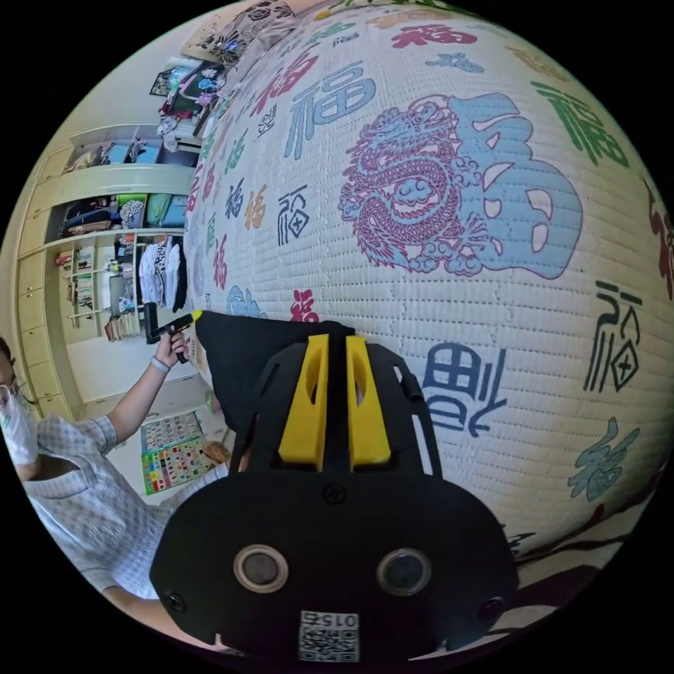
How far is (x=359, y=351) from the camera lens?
0.340 ft

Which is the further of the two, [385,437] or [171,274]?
[171,274]

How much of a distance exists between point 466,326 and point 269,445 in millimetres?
117

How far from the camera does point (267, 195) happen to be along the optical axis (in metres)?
0.198

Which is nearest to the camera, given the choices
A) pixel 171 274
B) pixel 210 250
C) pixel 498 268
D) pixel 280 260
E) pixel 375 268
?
pixel 498 268

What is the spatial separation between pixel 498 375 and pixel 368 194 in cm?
14.9

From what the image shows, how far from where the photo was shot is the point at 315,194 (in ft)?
0.496

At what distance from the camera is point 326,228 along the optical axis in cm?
15.1

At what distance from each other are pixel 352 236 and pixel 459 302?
0.295 ft

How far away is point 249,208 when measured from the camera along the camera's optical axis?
228mm

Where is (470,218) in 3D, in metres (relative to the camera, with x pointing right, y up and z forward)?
(0.078, 0.071, 0.086)

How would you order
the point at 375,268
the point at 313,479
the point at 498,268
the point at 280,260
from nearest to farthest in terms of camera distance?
the point at 313,479 → the point at 498,268 → the point at 375,268 → the point at 280,260

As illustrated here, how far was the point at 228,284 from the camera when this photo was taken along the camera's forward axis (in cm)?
30.3

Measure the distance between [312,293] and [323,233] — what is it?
0.176 ft

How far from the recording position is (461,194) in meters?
0.084

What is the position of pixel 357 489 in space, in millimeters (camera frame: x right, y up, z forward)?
(6, -40, 45)

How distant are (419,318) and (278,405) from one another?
0.098 meters

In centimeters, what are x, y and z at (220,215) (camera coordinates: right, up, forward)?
(-22.6, 24.6, 30.5)

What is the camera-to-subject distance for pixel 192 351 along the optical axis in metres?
0.694

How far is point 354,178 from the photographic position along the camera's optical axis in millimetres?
125

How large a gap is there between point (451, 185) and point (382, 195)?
0.155 feet

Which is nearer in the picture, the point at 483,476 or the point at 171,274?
the point at 483,476

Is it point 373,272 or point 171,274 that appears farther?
point 171,274
